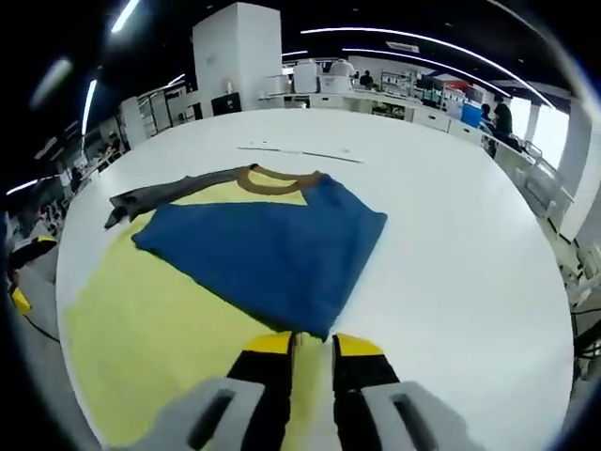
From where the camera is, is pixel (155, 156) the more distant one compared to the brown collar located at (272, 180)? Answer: Yes.
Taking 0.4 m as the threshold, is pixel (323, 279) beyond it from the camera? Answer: No.
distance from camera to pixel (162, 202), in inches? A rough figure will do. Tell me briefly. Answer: The z-distance from the camera to pixel (162, 202) is 10 in.
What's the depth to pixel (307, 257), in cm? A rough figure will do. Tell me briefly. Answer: The camera is separated from pixel (307, 257) by 17 cm.
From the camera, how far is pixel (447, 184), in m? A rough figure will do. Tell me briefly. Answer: In this image, the depth of pixel (447, 184) is roughly 0.28 m.
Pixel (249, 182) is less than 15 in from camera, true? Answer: Yes.
